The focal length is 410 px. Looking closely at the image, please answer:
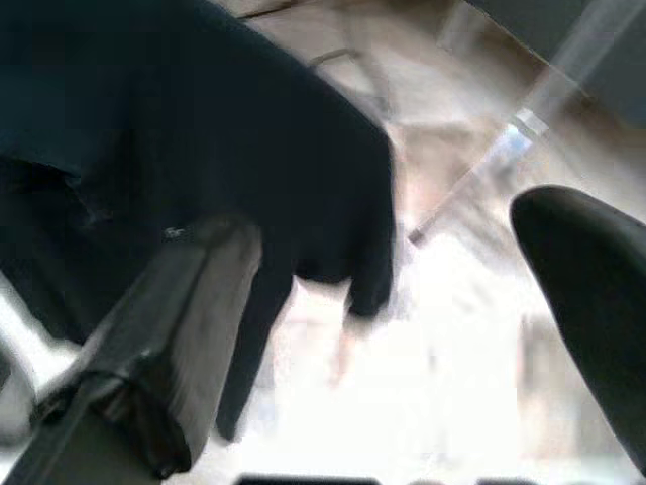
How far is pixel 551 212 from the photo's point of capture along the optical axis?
0.086 metres

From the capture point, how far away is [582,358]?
7.9 centimetres

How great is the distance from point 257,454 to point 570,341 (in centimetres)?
76.8

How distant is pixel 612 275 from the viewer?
7.0 centimetres

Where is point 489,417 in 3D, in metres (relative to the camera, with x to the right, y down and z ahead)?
(0.341, 0.378, 0.841)

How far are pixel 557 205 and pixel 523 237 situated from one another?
1.3 cm

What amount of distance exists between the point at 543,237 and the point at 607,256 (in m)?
0.018

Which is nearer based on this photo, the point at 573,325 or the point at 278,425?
the point at 573,325

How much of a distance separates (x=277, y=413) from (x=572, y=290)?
77.8 centimetres

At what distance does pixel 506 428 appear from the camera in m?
0.837

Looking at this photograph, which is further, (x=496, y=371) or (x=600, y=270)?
(x=496, y=371)

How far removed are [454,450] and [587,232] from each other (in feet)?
2.824

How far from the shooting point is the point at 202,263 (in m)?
0.068

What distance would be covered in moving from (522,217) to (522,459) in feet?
3.010

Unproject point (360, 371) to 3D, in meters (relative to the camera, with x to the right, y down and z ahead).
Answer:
(0.073, 0.280, 0.842)

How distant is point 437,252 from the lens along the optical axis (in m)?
1.026

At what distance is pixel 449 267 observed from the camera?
39.81 inches

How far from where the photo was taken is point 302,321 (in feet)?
2.861

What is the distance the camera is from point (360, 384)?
2.718 feet

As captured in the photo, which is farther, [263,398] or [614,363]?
[263,398]

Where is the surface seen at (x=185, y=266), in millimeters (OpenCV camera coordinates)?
(-23, 5, 66)
